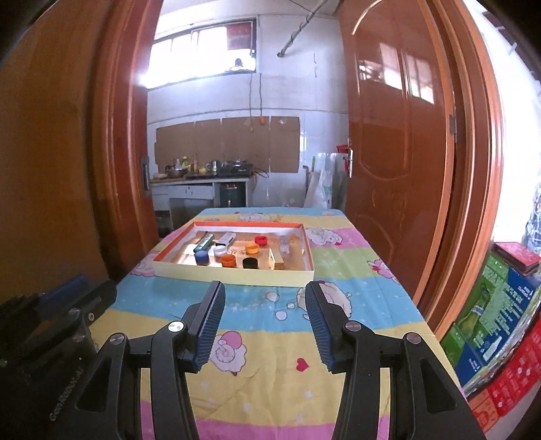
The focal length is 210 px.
Could you figure out which of the cluttered counter at x=200, y=179 and the brown door at x=395, y=135 is farther away?
=> The cluttered counter.
Work out how far pixel x=97, y=216 is from the camera's viewpoint.
=> Approximately 0.341 m.
Which is the closer of the two, pixel x=351, y=163 or pixel x=432, y=131?
=> Pixel x=432, y=131, it seems.
distance camera pixel x=212, y=121
=> Its depth is about 2.145 m.
Are the camera and pixel x=297, y=183 separated by more than 1 m? True or false?
=> true
Can you estimate how far pixel x=159, y=195 is from the brown door at x=395, y=135?
=> Estimated: 2.107 m.
